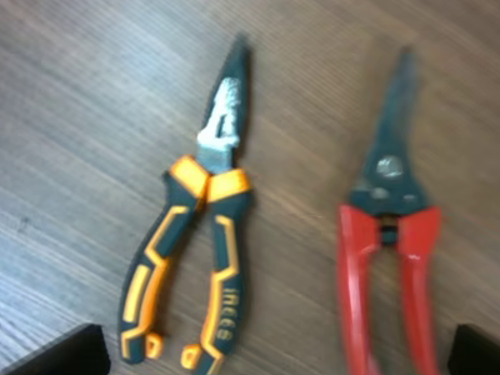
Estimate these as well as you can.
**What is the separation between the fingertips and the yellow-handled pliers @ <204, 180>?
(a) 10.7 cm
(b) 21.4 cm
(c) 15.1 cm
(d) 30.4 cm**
(a)

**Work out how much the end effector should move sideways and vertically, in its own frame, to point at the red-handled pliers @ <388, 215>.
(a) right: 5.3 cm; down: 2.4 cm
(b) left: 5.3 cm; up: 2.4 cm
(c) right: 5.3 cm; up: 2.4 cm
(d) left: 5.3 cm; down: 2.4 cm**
(a)

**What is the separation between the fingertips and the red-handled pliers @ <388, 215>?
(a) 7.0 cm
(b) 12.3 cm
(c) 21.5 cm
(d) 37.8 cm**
(b)

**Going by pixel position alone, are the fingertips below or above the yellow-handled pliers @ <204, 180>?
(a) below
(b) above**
(a)

